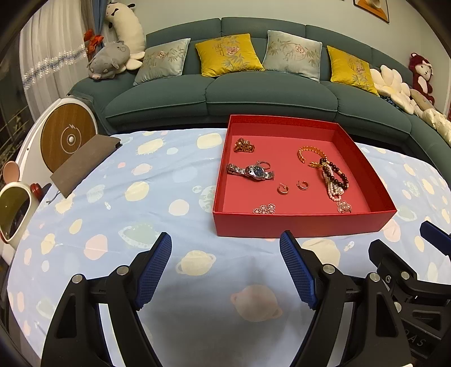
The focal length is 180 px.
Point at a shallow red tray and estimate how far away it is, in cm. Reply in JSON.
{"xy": [298, 225], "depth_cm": 17.4}
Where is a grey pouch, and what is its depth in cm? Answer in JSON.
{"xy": [82, 163], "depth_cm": 31.9}
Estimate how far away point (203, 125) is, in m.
1.043
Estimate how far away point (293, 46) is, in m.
0.837
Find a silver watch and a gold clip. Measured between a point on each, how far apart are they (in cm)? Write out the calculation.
Silver watch: at (250, 171), depth ≈ 25.8 cm
Gold clip: at (243, 147), depth ≈ 31.2 cm
Gap across the image ≈ 5.1 cm
Depth gap = 31.2 - 25.8 = 5.4 cm
Straight-line distance = √(gap across the image² + depth gap²) = √(5.1² + 5.4²) = 7.4 cm
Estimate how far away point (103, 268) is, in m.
0.169
